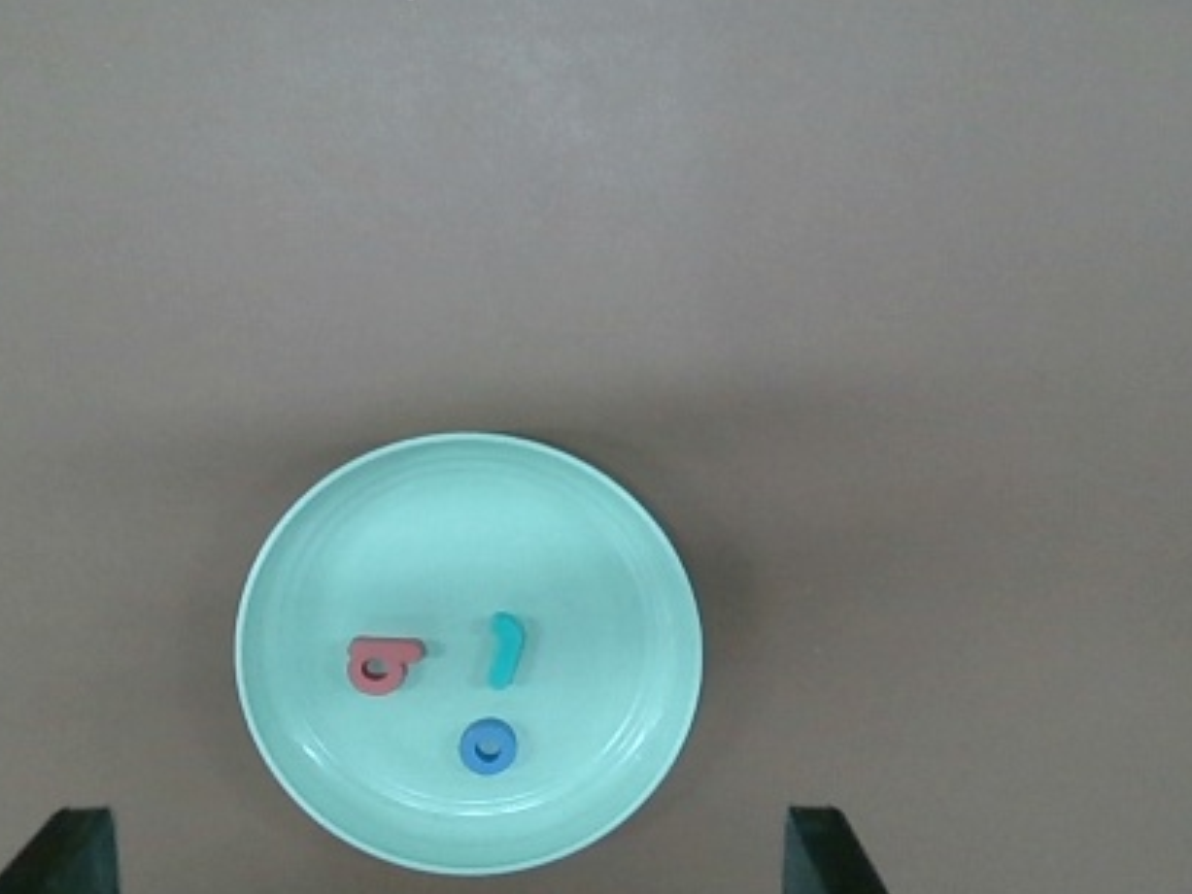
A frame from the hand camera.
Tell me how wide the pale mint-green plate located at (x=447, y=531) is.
I'd say 7.7 inches.
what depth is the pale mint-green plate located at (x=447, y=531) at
Estimated at 19.3 inches.
